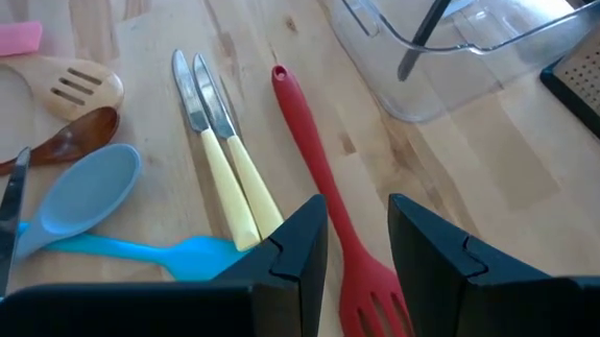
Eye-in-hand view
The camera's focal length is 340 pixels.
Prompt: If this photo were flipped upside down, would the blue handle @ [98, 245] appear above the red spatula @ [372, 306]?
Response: no

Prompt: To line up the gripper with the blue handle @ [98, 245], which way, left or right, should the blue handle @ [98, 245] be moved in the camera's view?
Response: right

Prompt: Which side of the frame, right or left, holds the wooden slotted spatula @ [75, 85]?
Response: left

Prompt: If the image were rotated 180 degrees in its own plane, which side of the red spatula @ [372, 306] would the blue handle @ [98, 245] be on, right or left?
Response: right

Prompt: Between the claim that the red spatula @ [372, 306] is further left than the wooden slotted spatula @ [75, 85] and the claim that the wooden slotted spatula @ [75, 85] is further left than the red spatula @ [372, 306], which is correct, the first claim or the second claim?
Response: the second claim

